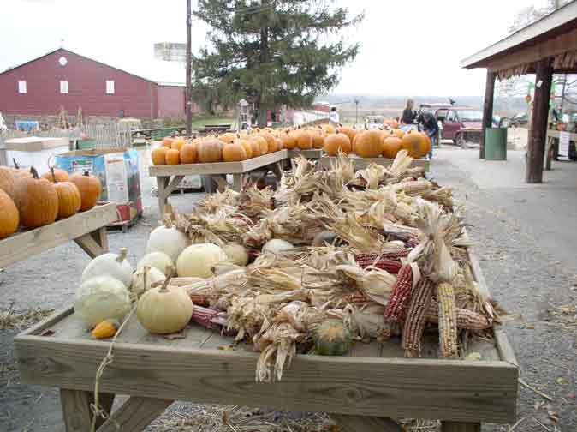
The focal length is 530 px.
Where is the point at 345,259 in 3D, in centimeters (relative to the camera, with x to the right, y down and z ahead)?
(21, 16, 193)

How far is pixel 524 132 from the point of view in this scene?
34.2 metres

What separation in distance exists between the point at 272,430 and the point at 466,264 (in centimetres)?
131

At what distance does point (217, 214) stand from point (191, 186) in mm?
8002

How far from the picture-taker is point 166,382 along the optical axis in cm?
173

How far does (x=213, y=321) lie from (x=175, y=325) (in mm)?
134

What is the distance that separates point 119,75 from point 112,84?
91 cm

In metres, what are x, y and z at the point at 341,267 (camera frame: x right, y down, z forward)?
(0.18, 0.18, 1.84)

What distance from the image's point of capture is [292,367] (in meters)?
1.66

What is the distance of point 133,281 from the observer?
2.15 metres

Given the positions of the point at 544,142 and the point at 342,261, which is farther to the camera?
the point at 544,142

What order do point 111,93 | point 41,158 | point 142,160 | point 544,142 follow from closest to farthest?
point 41,158 < point 544,142 < point 142,160 < point 111,93

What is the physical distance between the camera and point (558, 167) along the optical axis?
15.0 metres

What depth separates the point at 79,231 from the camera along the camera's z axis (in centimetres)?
391

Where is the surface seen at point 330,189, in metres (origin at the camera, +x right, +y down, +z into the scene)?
(0.24, -0.16, 3.07)

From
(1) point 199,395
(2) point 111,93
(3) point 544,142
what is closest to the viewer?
(1) point 199,395

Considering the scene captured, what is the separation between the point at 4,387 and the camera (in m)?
3.26

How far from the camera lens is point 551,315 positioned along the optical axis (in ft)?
14.2

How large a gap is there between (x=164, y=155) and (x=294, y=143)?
8.05 feet

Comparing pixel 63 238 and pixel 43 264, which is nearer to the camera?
pixel 63 238

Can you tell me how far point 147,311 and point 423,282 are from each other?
936 mm

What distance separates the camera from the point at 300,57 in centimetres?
2623

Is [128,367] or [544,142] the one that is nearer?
[128,367]
